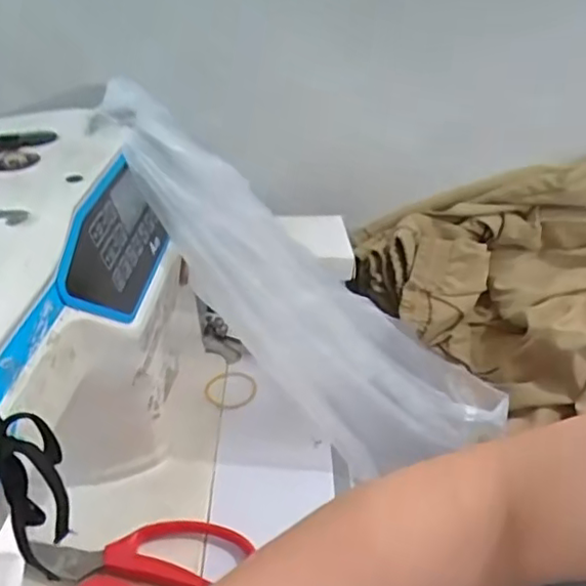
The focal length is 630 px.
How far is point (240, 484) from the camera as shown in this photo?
445 mm

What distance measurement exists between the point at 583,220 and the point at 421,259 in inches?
7.69

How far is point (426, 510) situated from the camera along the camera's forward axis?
0.935 ft

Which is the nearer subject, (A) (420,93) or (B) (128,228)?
(B) (128,228)

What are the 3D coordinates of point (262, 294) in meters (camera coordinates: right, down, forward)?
(-0.020, 0.001, 0.410)

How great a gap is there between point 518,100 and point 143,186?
424mm

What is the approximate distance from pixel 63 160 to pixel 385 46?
32.7 centimetres

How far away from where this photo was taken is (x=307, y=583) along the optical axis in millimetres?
276

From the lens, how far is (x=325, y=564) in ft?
0.921

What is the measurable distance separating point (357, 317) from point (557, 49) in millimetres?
265

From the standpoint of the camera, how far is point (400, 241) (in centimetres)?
68.0

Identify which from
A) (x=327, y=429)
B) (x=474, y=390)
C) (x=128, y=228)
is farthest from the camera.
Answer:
(x=474, y=390)

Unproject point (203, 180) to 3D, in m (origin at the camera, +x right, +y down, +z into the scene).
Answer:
(-0.058, -0.072, 0.403)

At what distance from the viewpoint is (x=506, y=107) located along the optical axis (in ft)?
2.114

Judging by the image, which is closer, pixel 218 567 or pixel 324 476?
pixel 218 567

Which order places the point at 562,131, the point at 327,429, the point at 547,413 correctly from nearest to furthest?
the point at 327,429 < the point at 547,413 < the point at 562,131

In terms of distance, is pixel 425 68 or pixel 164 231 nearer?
pixel 164 231

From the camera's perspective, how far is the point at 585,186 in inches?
27.88

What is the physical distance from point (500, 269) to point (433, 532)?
53.9 cm

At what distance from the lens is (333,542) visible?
28.6 cm

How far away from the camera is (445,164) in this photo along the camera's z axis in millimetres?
822

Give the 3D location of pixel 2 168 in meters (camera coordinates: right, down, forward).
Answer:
(-0.155, -0.067, 0.335)

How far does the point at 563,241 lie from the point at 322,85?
0.339 m
